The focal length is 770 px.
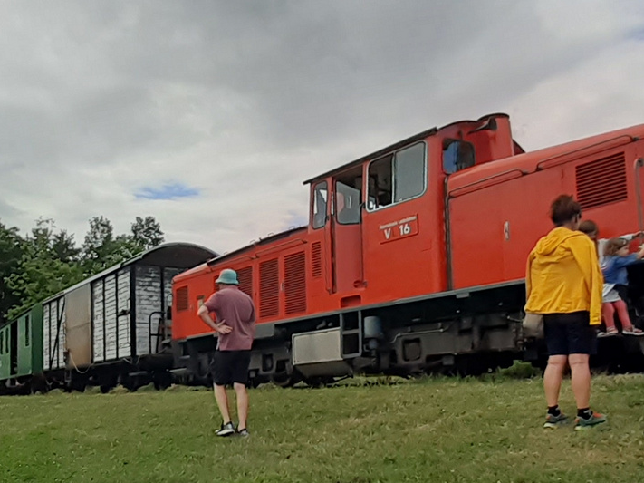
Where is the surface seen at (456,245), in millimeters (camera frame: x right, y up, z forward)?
(1858, -80, 11344)

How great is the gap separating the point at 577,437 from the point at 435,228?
616 cm

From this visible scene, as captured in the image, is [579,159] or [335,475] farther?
[579,159]

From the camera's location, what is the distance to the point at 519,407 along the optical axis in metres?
7.03

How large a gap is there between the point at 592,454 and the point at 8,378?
31.8 meters

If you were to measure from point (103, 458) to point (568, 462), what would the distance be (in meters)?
4.51

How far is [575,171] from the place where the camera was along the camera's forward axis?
33.3ft

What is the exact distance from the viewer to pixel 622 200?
9729 mm

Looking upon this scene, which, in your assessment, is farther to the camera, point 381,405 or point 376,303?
point 376,303

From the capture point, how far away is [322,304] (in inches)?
532

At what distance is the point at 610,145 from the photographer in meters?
9.93

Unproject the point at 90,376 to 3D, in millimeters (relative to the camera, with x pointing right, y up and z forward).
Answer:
(-7519, -4381, 24022)

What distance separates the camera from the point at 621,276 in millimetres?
9251

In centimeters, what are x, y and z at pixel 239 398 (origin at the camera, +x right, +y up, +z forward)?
(-84, -159, 765)

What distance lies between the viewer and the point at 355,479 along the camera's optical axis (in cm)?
547

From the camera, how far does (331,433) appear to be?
7137mm

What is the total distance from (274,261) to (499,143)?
190 inches

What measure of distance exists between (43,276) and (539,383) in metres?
60.7

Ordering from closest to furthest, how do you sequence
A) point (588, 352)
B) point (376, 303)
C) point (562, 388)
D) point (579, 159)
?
point (588, 352) → point (562, 388) → point (579, 159) → point (376, 303)

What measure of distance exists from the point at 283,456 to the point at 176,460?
104cm

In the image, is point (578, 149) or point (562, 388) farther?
point (578, 149)

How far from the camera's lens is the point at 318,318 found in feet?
44.7

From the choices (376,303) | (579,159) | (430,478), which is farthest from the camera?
(376,303)
